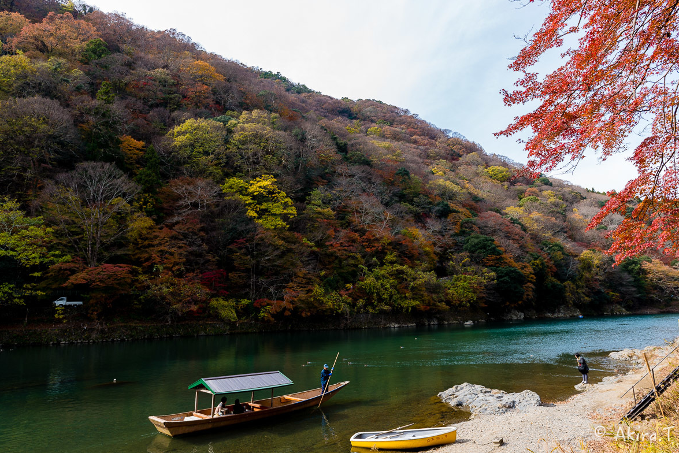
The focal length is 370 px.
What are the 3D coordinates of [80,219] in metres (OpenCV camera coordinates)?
(-18.84, -0.49, 26.70)

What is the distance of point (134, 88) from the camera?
46.6 meters

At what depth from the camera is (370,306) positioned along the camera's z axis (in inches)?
1524

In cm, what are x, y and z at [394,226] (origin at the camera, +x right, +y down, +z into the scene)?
(688, -5, 4550)

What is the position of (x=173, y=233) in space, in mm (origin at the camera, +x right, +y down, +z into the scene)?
(-13565, 579, 29902)

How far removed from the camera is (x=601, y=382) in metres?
15.3

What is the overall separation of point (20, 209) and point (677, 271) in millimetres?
84210

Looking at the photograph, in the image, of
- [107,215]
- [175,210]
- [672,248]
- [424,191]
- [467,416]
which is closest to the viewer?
[672,248]

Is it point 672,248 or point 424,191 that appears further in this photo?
point 424,191

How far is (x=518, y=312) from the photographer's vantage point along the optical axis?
5090 centimetres

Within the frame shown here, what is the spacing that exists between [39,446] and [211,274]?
21.3m

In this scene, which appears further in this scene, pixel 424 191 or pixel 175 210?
pixel 424 191

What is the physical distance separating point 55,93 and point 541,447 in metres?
45.9

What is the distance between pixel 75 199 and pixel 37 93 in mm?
15898

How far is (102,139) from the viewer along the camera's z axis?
3317 cm

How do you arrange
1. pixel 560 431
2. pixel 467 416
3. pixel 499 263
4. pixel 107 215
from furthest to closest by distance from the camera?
1. pixel 499 263
2. pixel 107 215
3. pixel 467 416
4. pixel 560 431

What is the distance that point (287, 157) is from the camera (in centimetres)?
4429

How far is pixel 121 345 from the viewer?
24.9 metres

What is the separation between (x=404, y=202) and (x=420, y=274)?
16160mm

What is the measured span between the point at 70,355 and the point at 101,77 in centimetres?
3815

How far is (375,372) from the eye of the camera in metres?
18.3

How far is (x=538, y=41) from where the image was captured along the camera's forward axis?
7.09 meters

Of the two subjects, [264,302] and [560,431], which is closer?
[560,431]
